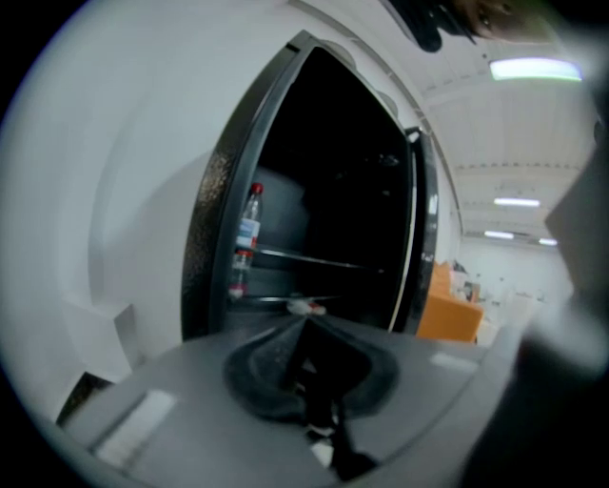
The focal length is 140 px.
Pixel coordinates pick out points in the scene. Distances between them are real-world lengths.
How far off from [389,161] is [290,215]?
330mm

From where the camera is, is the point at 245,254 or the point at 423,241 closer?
the point at 423,241

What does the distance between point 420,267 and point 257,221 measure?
391 millimetres

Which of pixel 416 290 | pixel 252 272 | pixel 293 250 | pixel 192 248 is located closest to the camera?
pixel 192 248

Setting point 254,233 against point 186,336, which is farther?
point 254,233

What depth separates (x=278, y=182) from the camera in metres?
0.432

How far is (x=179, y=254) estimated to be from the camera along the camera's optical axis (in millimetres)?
343

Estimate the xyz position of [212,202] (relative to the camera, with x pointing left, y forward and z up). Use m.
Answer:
(0.065, 0.088, 0.030)

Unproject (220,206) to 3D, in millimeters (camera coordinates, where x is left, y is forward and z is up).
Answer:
(61, 91, 27)

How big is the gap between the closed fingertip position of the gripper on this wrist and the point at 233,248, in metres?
0.081

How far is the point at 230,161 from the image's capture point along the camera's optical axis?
9.1 cm

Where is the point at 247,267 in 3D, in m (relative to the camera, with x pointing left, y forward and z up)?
(0.153, 0.362, -0.060)

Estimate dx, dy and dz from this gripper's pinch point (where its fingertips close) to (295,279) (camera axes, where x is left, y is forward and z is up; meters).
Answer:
(0.043, 0.372, -0.067)

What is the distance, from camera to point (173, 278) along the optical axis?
336 millimetres

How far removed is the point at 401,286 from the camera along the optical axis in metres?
0.276

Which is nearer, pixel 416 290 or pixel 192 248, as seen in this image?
pixel 192 248

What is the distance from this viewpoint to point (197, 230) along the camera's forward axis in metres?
0.085

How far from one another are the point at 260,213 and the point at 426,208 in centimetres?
40.1

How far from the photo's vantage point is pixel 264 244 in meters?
0.422

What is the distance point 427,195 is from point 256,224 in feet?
1.351

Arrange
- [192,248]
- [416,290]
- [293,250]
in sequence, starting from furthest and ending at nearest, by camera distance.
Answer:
[293,250]
[416,290]
[192,248]

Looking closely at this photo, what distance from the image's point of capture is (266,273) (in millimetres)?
422

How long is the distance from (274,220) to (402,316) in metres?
0.422

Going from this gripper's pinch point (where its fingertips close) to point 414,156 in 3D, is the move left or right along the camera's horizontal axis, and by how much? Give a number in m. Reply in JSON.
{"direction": "right", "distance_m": 0.281}

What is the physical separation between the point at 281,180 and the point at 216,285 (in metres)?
0.417

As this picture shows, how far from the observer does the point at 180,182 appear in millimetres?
325

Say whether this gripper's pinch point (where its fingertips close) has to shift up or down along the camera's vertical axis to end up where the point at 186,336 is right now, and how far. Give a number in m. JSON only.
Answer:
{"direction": "down", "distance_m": 0.034}
